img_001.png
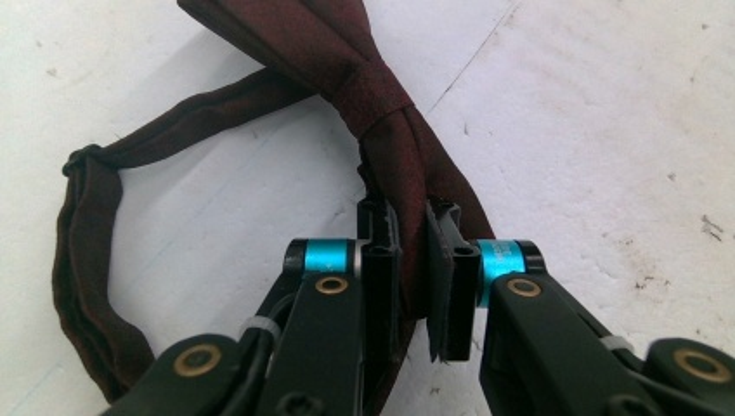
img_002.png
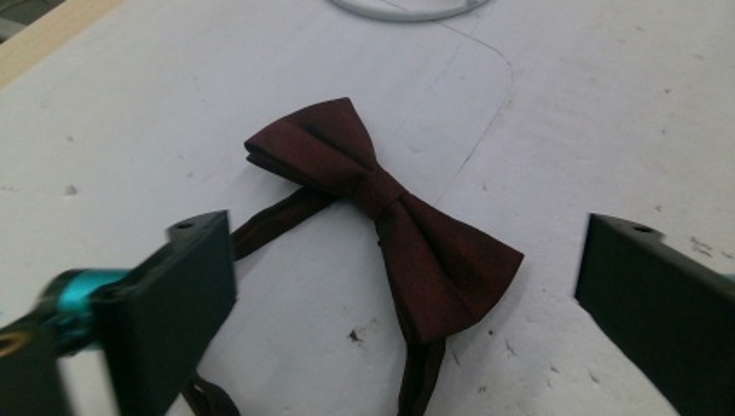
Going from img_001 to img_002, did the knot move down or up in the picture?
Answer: down
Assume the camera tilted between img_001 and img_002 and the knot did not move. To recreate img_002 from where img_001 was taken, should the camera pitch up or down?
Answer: up
